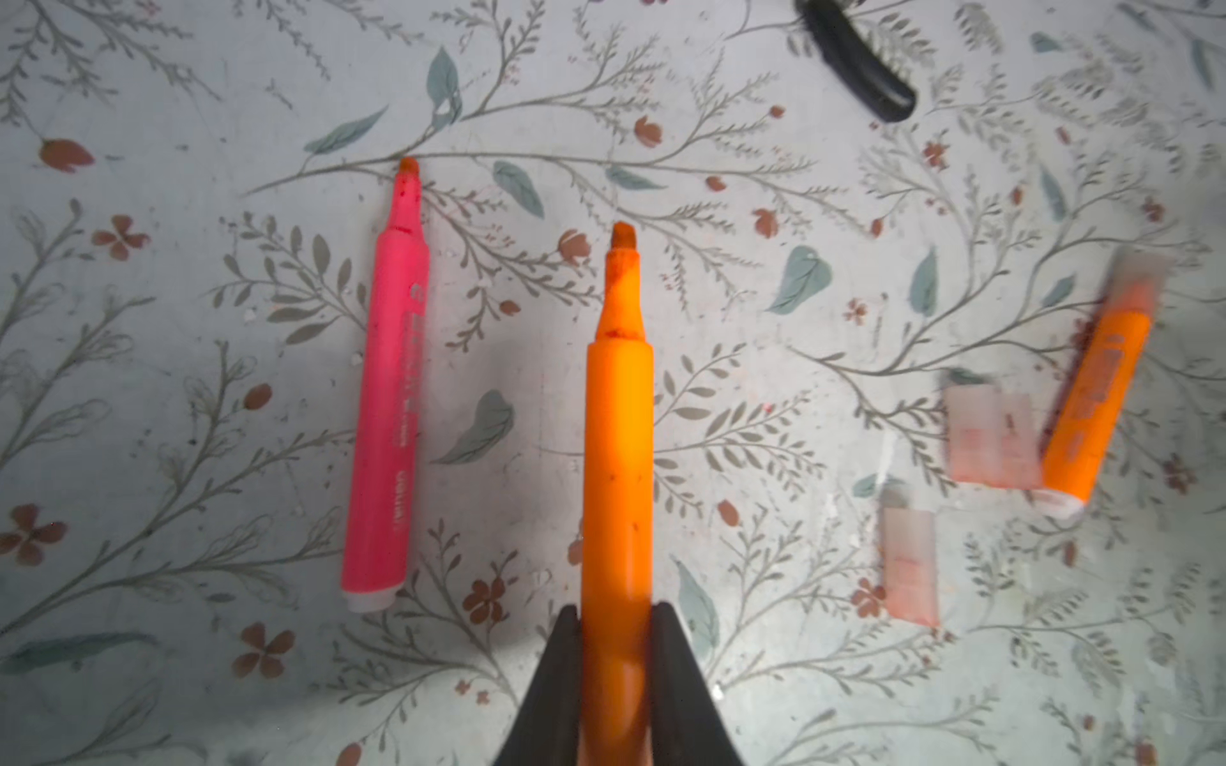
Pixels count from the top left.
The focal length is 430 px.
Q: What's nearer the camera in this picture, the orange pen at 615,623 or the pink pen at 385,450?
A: orange pen
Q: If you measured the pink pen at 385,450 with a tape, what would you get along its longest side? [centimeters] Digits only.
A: 12.3
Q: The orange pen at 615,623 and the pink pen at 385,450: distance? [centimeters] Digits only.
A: 7.6
